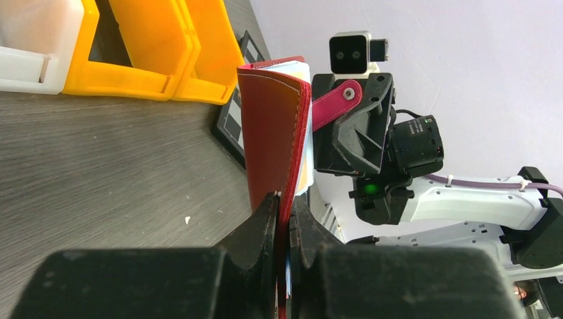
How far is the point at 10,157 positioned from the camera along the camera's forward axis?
21.4 centimetres

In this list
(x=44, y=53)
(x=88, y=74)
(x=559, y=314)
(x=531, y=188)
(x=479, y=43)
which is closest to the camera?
(x=44, y=53)

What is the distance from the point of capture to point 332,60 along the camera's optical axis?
33.8 centimetres

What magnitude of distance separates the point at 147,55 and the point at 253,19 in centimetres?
51.3

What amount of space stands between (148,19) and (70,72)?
0.133 m

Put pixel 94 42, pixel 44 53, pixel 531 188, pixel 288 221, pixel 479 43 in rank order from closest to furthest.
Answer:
pixel 288 221
pixel 44 53
pixel 94 42
pixel 531 188
pixel 479 43

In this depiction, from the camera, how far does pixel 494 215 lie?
0.399 metres

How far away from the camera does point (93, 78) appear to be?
9.71 inches

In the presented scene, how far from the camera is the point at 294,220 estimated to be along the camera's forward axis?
4.07 inches

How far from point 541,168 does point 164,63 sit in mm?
834

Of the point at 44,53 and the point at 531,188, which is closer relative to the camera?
the point at 44,53

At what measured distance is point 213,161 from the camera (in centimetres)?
42.8

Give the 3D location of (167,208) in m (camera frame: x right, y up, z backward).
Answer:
(-0.124, -0.053, -0.328)

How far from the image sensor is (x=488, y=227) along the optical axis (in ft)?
1.464

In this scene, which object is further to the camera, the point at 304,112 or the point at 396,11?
the point at 396,11

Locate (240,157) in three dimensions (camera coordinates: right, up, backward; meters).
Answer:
(-0.064, 0.004, -0.476)

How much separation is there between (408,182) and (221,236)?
25.1 cm

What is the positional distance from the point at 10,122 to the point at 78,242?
101mm

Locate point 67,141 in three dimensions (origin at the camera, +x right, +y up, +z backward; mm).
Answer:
(-179, 15, -253)

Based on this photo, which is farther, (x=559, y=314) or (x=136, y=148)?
(x=559, y=314)

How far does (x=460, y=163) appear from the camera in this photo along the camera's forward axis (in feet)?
2.429

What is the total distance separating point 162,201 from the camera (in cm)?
32.4

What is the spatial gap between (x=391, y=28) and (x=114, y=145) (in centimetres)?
67.5
